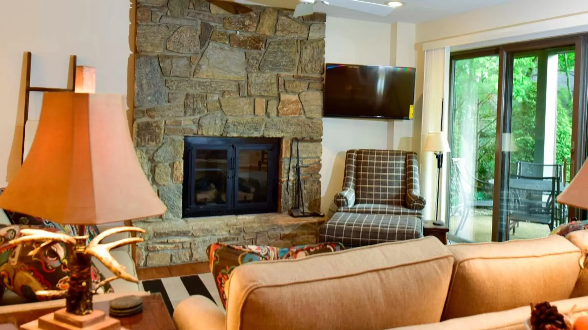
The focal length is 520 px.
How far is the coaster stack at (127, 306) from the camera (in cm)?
153.5
